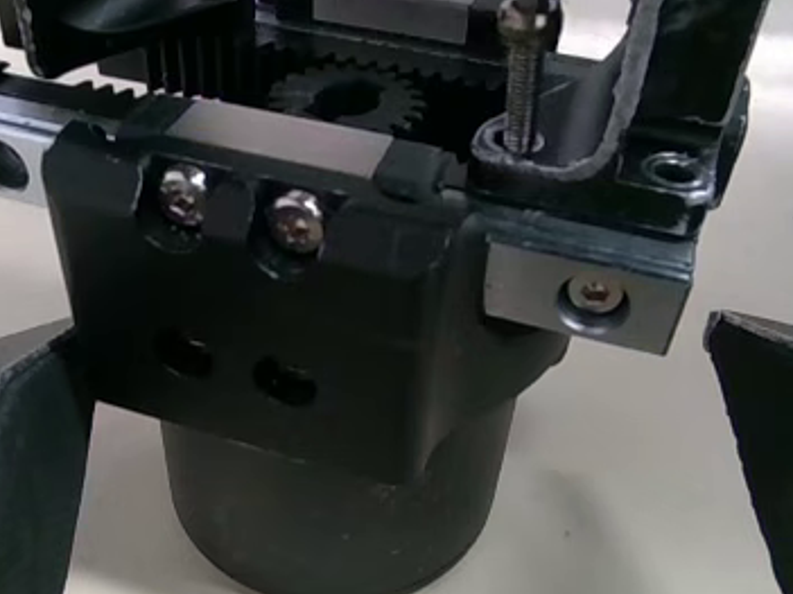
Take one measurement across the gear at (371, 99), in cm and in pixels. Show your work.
Real size ≈ 1.7 cm
Opposite edges: (278, 81), (422, 109)
Apparent size = √((422 - 278)² + (109 - 81)²) = 147 px
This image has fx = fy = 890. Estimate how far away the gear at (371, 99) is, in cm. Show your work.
Distance from the camera = focal length · real size / apparent size = 890 · 1.7 / 147 = 10.3 cm
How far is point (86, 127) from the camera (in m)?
0.080
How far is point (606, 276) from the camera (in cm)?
7.4
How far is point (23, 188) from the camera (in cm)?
9.1
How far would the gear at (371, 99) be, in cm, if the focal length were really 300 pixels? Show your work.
Distance from the camera = focal length · real size / apparent size = 300 · 1.7 / 147 = 3.5 cm
